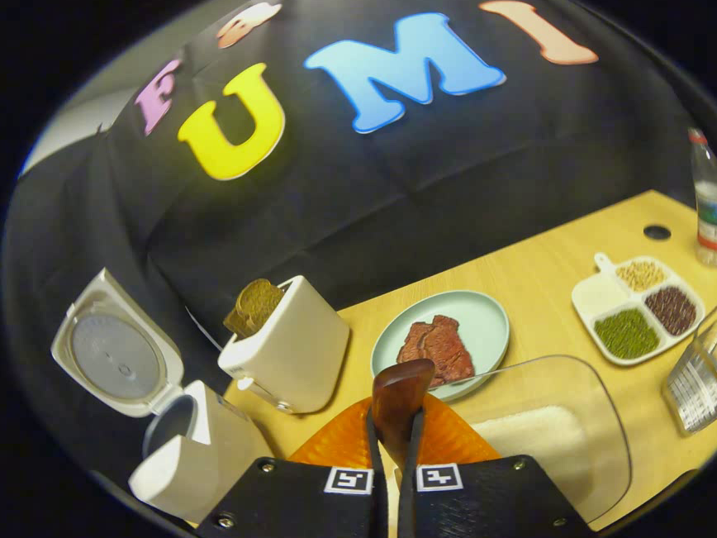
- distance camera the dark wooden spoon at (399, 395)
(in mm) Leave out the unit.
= 90
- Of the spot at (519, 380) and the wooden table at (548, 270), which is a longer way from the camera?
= wooden table at (548, 270)
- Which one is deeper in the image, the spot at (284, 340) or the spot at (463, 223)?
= spot at (463, 223)
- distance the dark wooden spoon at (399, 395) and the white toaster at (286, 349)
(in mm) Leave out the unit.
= 305
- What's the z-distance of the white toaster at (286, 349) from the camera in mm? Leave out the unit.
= 359
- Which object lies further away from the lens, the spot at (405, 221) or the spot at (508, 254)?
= spot at (405, 221)
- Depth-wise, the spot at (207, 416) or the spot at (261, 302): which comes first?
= spot at (207, 416)
